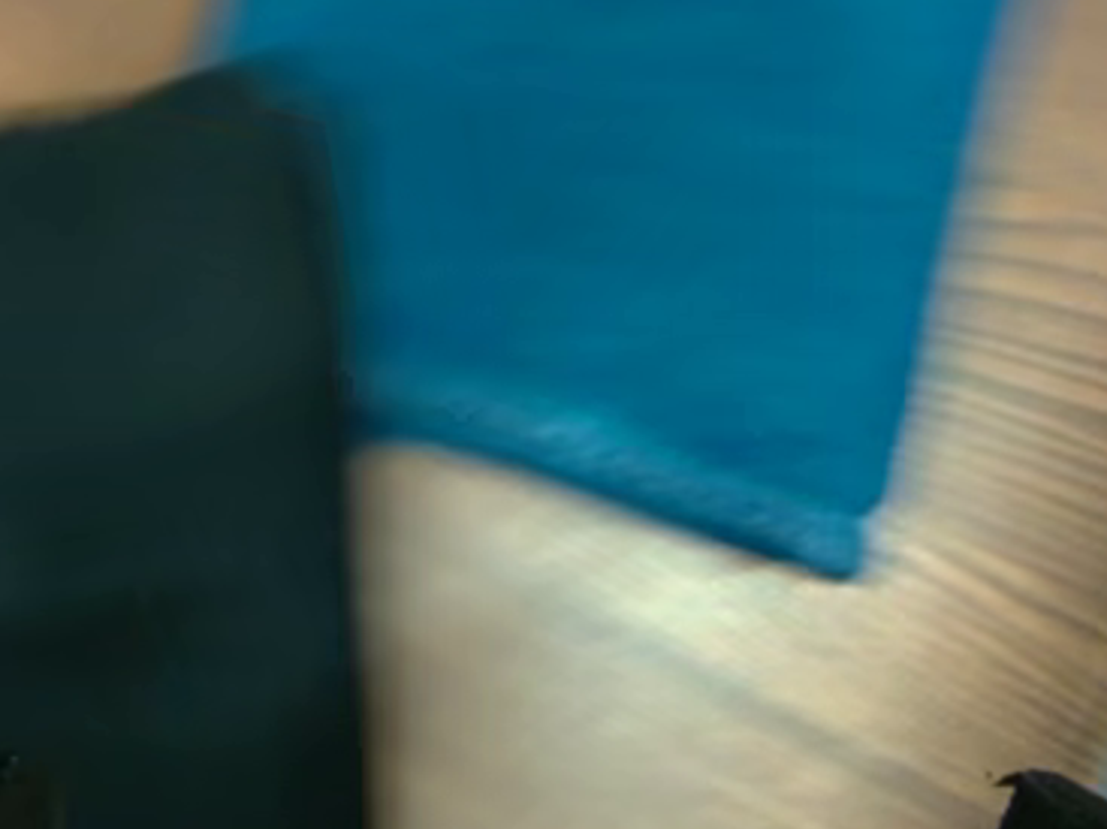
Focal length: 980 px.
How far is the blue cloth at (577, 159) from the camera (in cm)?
26.8
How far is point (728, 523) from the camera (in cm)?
26.3
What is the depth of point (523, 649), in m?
0.29
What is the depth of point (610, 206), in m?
0.26
